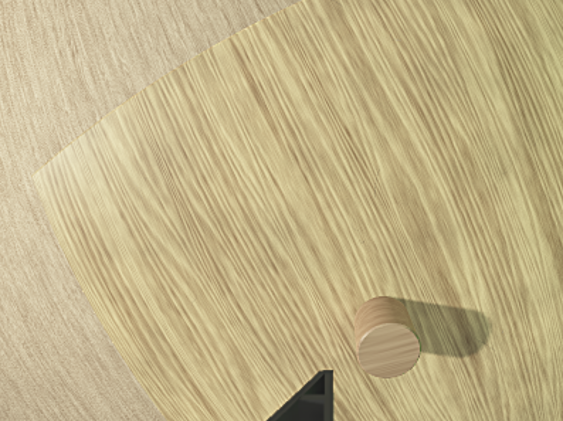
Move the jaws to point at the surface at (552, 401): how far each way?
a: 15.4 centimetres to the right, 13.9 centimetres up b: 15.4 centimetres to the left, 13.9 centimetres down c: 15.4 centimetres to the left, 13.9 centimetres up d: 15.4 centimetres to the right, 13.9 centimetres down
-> d
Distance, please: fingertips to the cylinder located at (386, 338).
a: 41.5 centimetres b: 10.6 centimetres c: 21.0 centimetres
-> b
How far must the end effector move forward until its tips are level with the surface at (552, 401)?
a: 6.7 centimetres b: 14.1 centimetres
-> b
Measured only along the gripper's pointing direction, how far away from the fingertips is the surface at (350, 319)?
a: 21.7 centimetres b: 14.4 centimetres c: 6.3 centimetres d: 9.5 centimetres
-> b
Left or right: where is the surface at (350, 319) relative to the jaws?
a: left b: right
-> a
